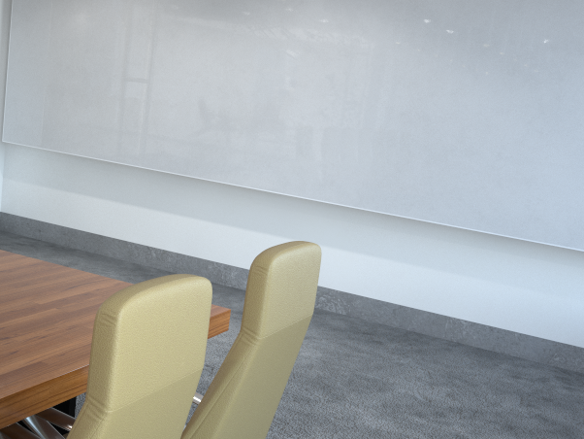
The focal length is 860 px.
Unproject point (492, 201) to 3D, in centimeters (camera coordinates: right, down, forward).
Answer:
(156, -14, 685)

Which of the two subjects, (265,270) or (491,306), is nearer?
(265,270)

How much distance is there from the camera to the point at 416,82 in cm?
701

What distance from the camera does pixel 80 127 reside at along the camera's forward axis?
8.33 m

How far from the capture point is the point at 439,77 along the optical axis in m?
6.94

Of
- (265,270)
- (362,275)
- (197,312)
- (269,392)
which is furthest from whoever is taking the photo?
(362,275)

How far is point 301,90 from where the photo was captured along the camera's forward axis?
740 cm

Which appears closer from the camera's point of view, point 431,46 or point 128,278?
point 431,46

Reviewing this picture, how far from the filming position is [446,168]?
6972 mm

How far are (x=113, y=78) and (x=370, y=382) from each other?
3986 mm

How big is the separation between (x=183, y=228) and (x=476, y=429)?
3.82 m

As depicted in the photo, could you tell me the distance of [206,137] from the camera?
7.80 m

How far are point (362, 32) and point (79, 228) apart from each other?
11.6 ft

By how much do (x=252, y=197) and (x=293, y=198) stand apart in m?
0.41

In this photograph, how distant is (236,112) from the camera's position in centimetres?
766

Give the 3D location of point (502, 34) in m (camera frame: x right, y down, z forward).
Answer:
(1.59, -1.40, 6.72)

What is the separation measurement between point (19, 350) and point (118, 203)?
5684 mm

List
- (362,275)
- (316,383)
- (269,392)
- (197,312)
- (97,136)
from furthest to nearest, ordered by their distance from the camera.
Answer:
(97,136)
(362,275)
(316,383)
(269,392)
(197,312)

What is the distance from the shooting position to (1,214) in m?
9.08

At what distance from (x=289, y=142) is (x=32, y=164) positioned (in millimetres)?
3022

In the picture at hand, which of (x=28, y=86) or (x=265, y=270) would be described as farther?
(x=28, y=86)

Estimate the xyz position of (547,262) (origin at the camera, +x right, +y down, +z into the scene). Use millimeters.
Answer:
(2014, 345, 6940)

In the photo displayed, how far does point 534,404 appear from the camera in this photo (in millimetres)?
5952
